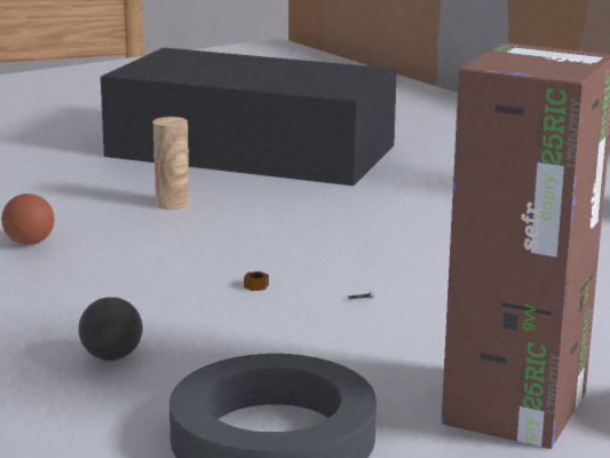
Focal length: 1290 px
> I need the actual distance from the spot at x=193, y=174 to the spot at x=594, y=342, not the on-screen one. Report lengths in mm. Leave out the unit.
460
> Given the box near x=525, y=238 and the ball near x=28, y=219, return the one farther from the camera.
ball
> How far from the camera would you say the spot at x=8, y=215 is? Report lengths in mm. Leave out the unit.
985
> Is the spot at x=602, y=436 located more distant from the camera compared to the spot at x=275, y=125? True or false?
False
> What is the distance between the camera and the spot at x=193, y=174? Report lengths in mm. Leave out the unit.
1176
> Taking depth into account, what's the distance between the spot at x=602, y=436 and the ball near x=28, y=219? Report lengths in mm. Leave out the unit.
474
